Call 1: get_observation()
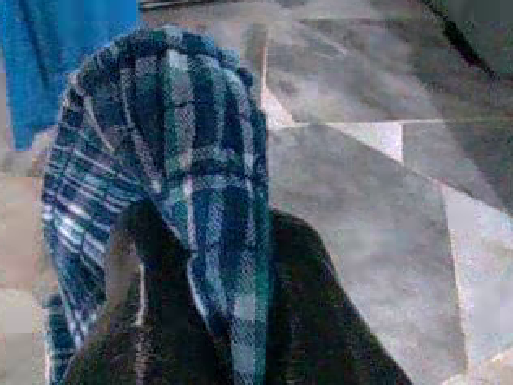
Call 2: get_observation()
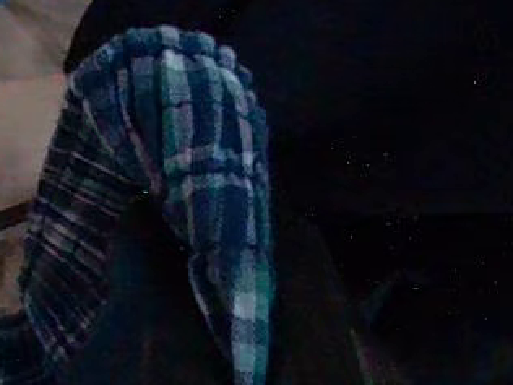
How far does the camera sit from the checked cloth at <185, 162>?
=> 7.0 centimeters from the camera.
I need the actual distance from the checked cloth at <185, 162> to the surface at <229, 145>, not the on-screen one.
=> Approximately 0.5 centimeters.
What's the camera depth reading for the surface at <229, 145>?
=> Estimated at 7.2 centimeters.
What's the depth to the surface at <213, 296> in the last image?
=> I'd say 6.4 centimeters.
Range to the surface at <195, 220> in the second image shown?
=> Roughly 6.7 centimeters.
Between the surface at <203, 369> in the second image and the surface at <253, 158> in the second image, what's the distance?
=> They're about 2.4 centimeters apart.
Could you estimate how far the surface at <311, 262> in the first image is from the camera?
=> Maybe 7.5 centimeters.
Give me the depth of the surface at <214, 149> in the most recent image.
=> I'd estimate 7.0 centimeters.
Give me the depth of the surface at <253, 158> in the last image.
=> Somewhere near 7.3 centimeters.
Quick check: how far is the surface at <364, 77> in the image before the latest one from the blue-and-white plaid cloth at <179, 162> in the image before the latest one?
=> It's about 122.7 centimeters.
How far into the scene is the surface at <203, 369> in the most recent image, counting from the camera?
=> Around 6.0 centimeters.
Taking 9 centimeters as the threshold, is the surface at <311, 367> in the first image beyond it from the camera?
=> nope
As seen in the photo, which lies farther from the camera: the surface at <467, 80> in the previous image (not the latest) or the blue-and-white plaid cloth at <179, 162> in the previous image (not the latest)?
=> The surface at <467, 80> in the previous image (not the latest) is further away.
